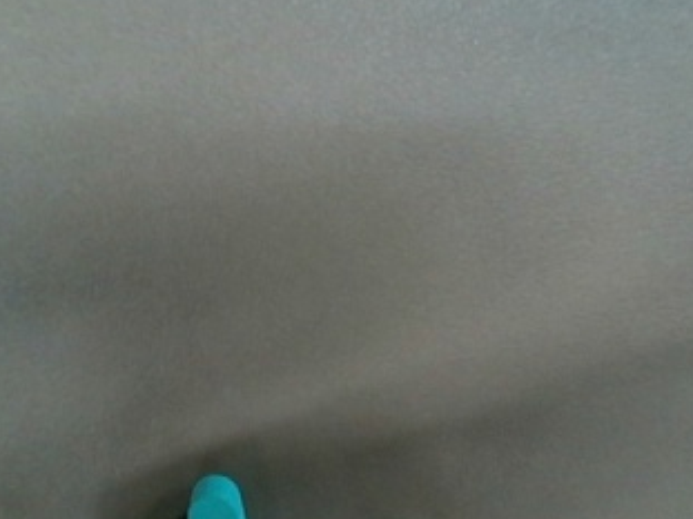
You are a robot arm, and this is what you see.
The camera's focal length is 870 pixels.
What's the distance from my viewpoint to the surface at (321, 159)? [inches]
It's about 5.4 inches away.
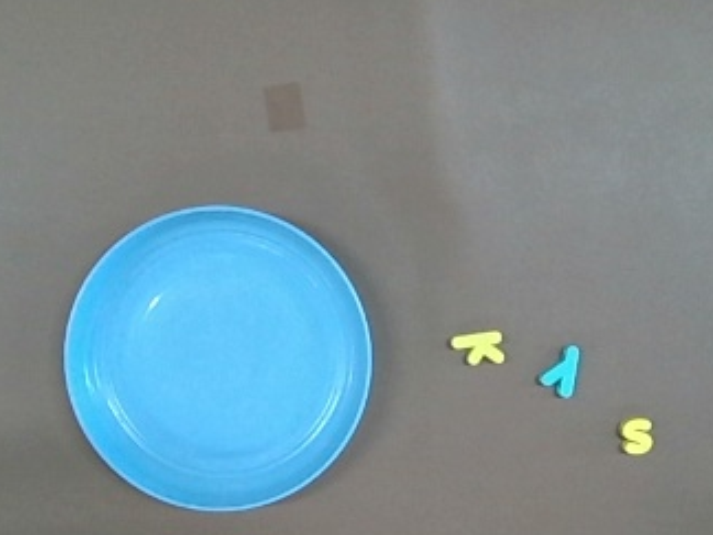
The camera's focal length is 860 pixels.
What's the distance from my viewpoint to the surface at (174, 470)? [inches]
It's about 21.9 inches away.
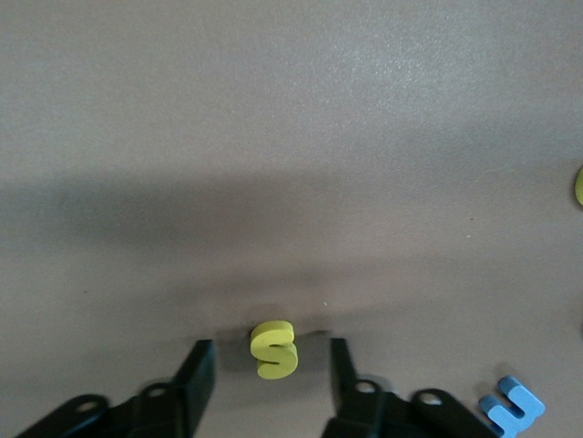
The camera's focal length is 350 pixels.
What's the distance from my viewpoint to the surface at (128, 395)? [inches]
It's about 6.4 inches away.
